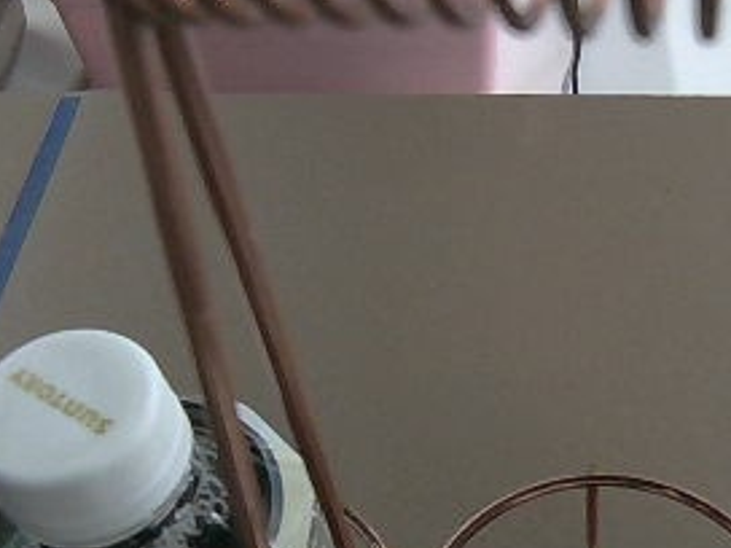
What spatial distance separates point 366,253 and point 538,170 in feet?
0.28

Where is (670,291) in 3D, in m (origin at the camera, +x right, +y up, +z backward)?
(0.118, -0.007, -0.477)

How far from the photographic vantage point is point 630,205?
51.1 cm

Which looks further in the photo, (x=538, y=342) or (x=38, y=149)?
(x=38, y=149)

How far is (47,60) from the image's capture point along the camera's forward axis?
76.5 centimetres

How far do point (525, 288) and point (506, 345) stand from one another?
29 millimetres

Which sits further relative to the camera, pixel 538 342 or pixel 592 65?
pixel 592 65

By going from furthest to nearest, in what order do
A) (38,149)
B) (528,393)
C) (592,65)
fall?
(592,65), (38,149), (528,393)

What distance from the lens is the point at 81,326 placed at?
499mm

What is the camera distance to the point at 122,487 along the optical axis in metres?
0.19

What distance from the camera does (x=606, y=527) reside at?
41.0cm

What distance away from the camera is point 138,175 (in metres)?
0.56

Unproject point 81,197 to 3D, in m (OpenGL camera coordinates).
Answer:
(-0.118, 0.032, -0.550)

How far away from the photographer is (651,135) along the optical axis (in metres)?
0.54

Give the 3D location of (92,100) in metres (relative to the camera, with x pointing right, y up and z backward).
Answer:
(-0.122, 0.078, -0.594)

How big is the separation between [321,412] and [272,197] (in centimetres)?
11.8

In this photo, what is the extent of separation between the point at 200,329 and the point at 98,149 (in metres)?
0.45

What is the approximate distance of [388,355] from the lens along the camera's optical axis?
1.547ft

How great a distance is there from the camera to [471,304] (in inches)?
19.05

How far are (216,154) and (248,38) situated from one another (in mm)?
548

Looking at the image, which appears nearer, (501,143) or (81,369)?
(81,369)

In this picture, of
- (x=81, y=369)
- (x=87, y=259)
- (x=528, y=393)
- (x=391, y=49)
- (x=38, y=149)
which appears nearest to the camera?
(x=81, y=369)

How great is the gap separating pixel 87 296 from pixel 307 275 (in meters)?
0.09
